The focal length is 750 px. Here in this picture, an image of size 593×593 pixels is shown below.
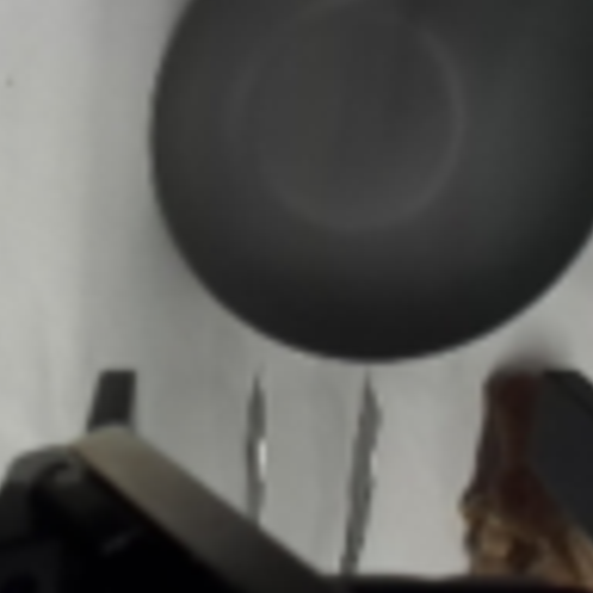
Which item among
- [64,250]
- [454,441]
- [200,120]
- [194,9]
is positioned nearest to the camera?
[194,9]

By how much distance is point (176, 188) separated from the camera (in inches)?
11.39

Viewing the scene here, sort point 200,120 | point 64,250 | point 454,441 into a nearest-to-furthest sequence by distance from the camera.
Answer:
1. point 200,120
2. point 64,250
3. point 454,441

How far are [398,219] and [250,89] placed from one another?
0.09 metres

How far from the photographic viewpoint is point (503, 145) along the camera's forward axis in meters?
0.33

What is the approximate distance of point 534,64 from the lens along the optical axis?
0.31 m

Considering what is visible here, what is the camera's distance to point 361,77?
13.04 inches

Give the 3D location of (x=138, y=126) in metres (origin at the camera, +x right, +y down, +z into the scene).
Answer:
(-0.071, -0.076, 0.326)

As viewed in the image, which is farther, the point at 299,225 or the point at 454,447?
the point at 454,447

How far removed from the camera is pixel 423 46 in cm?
33.1

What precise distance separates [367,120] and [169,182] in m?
0.10

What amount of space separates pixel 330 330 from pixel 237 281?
0.04 m

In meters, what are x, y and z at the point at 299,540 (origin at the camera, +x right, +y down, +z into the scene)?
(0.000, 0.125, 0.388)

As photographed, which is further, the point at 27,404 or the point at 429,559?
the point at 429,559

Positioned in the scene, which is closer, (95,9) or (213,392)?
(95,9)

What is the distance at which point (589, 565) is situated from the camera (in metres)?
0.33

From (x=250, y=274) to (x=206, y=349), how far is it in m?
0.06

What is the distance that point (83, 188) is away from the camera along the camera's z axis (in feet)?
1.08

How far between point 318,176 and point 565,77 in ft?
0.34

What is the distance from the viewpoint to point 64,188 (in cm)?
32.9

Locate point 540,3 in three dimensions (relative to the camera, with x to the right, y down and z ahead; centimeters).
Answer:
(9.0, -11.1, 29.5)

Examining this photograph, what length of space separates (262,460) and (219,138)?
0.524ft

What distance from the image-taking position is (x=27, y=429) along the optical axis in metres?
0.35
